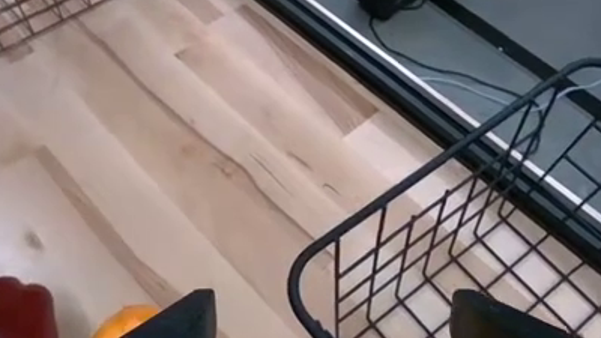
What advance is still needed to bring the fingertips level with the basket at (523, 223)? 0.234 m
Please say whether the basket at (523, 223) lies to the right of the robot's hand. yes
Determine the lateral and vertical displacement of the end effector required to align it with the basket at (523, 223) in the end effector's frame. 0.150 m to the right / 0.061 m down
